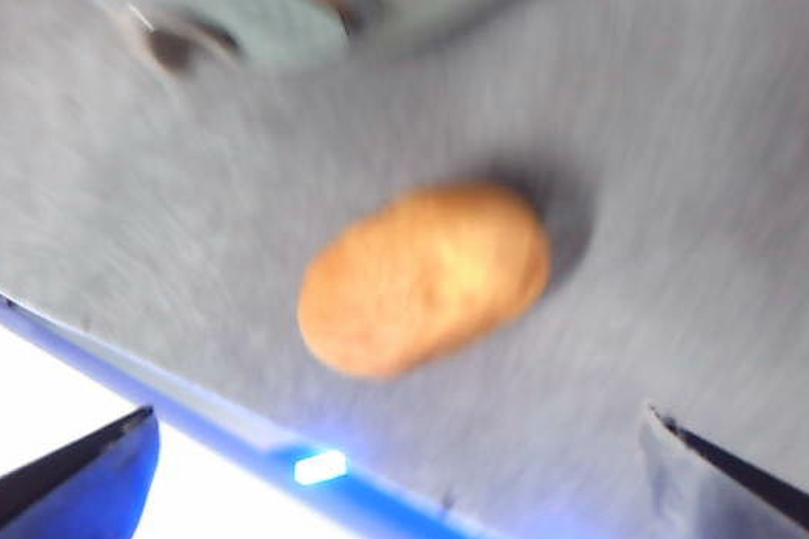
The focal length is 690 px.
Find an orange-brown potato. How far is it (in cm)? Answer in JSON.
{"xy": [450, 262], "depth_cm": 22.6}
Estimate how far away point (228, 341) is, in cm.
33.2
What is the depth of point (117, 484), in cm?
8.8
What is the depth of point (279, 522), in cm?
32.3
